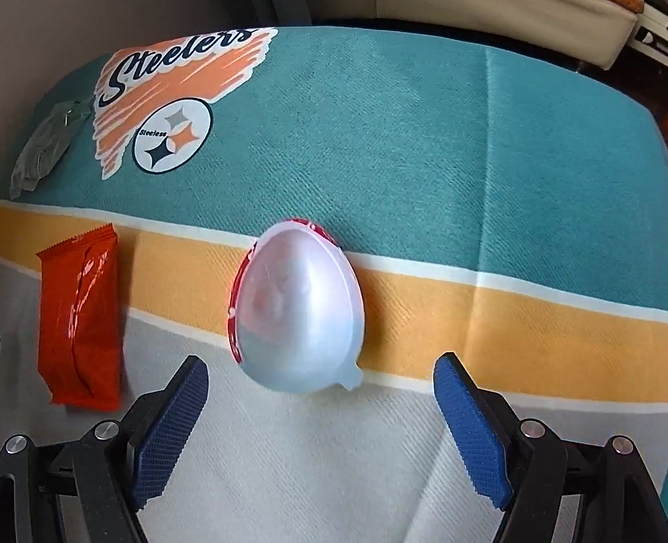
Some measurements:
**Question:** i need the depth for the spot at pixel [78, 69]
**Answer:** 10.1 in

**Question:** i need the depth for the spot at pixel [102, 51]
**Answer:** 14.9 in

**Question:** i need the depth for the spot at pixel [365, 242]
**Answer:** 6.5 in

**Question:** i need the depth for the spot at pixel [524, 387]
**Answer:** 5.4 in

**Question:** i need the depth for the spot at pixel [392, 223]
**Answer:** 6.5 in

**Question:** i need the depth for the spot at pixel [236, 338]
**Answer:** 5.3 in

